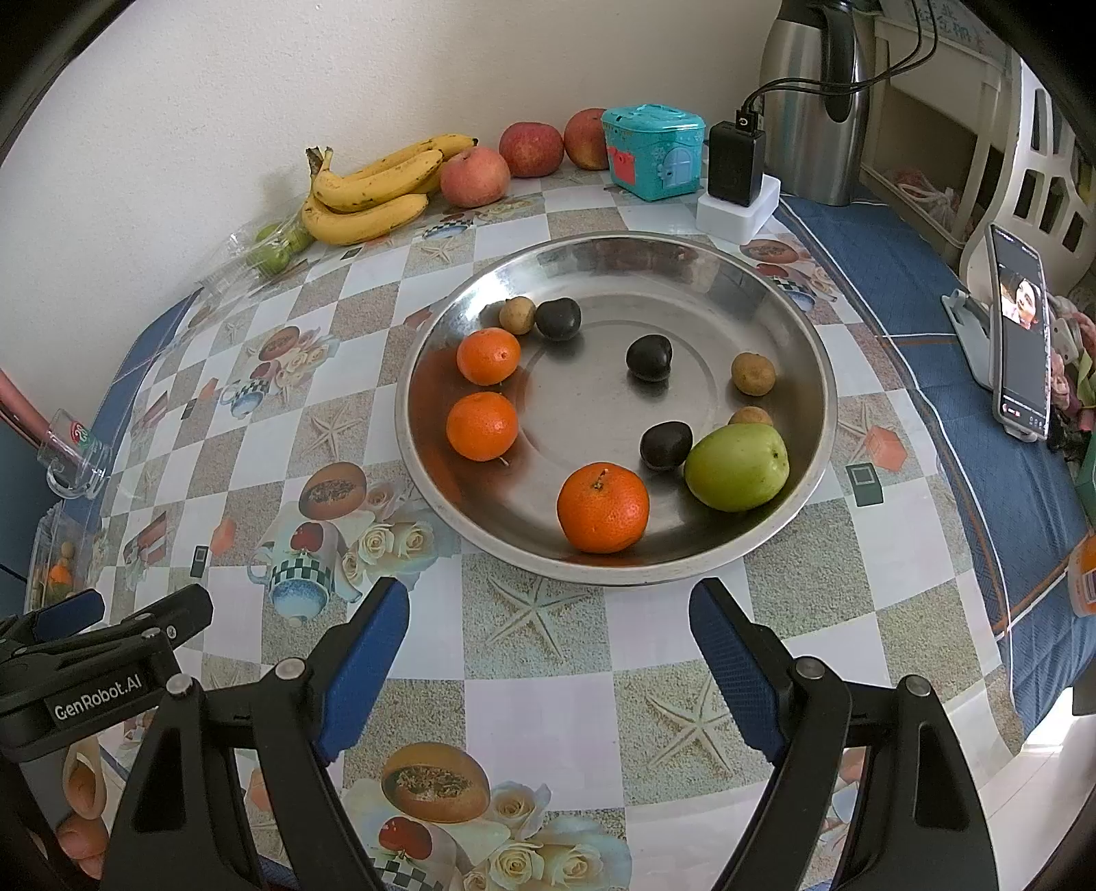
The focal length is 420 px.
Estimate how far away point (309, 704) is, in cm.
6.1
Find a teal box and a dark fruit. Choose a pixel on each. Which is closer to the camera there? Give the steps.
Teal box: at (652, 143), depth: about 27.7 cm
Dark fruit: at (668, 443), depth: about 18.8 cm
Depths: 18.8 < 27.7
Closer to the camera: dark fruit
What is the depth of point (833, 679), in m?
0.06
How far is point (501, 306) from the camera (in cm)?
26.7
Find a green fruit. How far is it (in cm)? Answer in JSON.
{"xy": [736, 468], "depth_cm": 15.6}
